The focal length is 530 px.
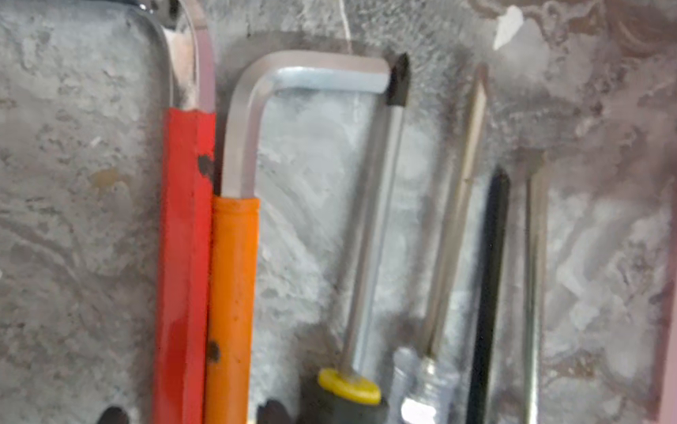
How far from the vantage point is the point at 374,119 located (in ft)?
0.46

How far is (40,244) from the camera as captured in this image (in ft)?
0.34

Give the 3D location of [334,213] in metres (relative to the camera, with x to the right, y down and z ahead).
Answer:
(-0.002, 0.000, 0.139)

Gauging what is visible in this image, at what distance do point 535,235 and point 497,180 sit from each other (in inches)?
0.63

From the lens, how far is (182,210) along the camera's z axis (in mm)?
109

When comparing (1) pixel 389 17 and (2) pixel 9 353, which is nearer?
(2) pixel 9 353

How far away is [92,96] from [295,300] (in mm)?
67

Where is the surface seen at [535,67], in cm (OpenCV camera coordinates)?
(5.3, -3.9, 16.6)

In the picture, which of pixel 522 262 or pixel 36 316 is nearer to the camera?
pixel 36 316

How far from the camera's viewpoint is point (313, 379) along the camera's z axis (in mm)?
143

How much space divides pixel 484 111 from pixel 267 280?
0.223 ft

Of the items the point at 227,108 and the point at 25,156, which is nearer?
the point at 25,156

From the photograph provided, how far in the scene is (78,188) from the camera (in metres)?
0.10

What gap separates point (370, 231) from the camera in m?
0.14

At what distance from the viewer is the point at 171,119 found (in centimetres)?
10.7

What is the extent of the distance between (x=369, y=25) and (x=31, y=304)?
0.330ft

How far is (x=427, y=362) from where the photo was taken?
14.7 centimetres

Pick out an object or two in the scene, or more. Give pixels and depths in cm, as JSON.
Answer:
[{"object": "orange hex key", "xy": [229, 340], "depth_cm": 11.7}, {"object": "screwdrivers", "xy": [481, 383], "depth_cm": 16.1}, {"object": "red hex key", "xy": [184, 299], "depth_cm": 11.1}]
